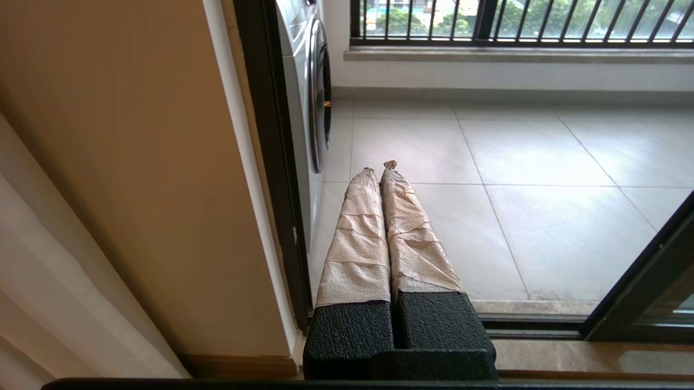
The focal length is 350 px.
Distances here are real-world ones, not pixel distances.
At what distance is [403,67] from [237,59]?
1.846m

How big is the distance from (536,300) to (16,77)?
139.8 cm

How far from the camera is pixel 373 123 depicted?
6.644 feet

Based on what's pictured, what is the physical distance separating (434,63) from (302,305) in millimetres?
1763

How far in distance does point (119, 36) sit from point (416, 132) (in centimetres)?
169.7

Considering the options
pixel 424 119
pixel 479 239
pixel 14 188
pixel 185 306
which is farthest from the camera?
pixel 424 119

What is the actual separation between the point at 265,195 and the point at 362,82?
1747 mm

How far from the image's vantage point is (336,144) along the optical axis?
1873mm

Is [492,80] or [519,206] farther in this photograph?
[492,80]

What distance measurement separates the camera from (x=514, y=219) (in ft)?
4.837

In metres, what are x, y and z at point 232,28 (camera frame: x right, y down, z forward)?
(-0.152, -0.228, 0.453)

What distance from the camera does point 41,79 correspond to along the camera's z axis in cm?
44.7

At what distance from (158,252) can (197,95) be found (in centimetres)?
38.4

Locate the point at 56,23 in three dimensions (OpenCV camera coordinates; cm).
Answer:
(-33.4, -20.6, 39.3)

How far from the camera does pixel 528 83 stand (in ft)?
7.225

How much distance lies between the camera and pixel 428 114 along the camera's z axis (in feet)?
6.850

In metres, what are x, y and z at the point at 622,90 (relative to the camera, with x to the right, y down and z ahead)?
(1.758, -0.722, 2.219)

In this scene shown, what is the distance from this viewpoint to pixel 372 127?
1.996 m

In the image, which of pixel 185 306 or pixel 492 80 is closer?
pixel 185 306

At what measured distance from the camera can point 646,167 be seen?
67.73 inches

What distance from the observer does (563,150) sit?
1.843 meters

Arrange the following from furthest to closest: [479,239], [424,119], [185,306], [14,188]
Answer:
[424,119]
[479,239]
[185,306]
[14,188]

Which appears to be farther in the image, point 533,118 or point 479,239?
point 533,118
